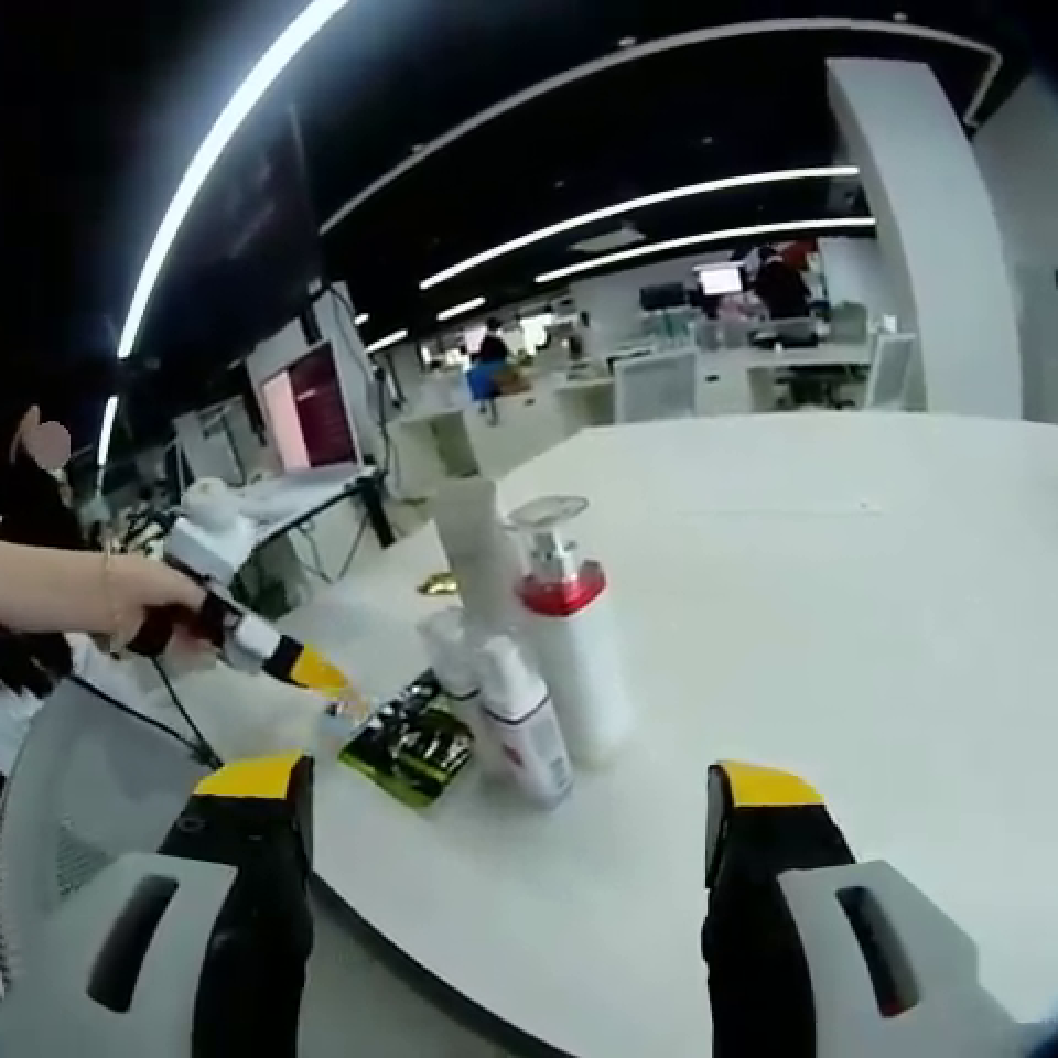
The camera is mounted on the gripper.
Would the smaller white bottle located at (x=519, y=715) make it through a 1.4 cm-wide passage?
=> no
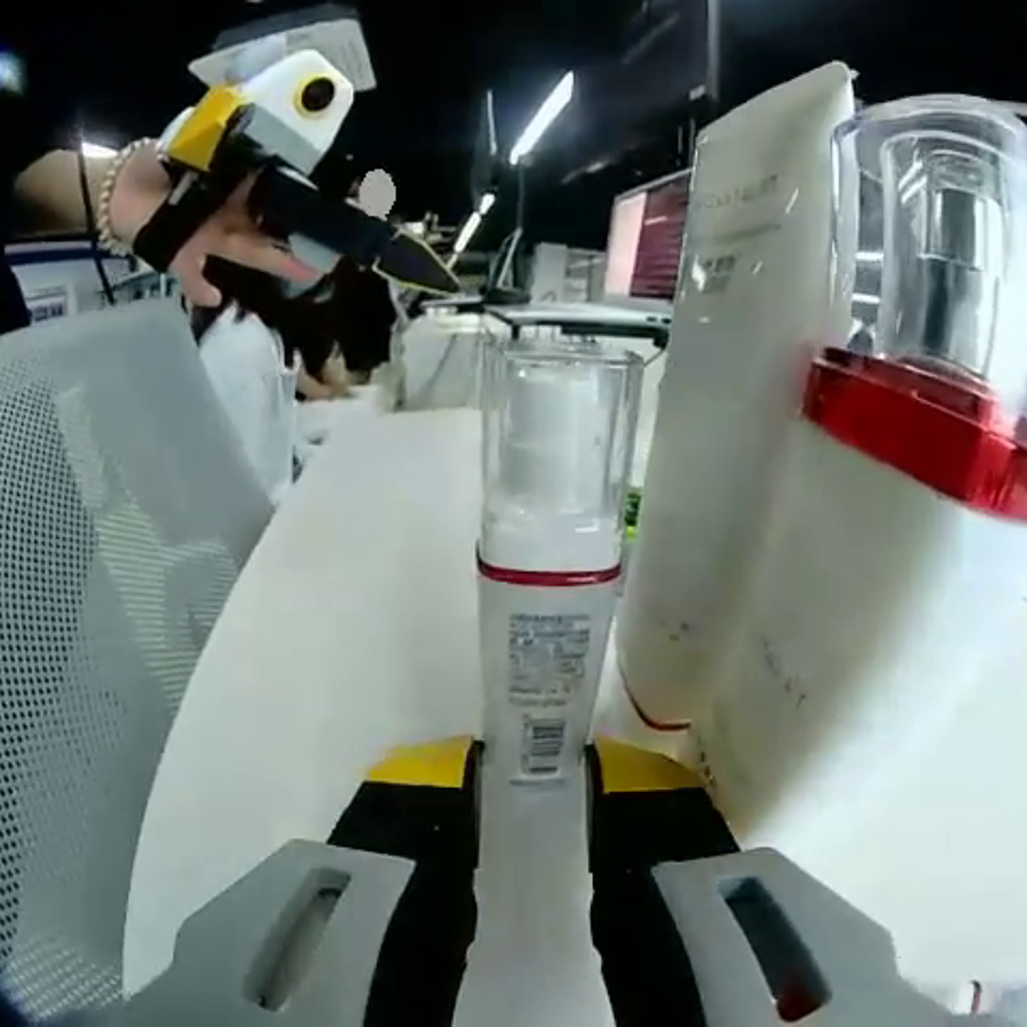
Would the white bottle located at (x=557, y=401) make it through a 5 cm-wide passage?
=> yes
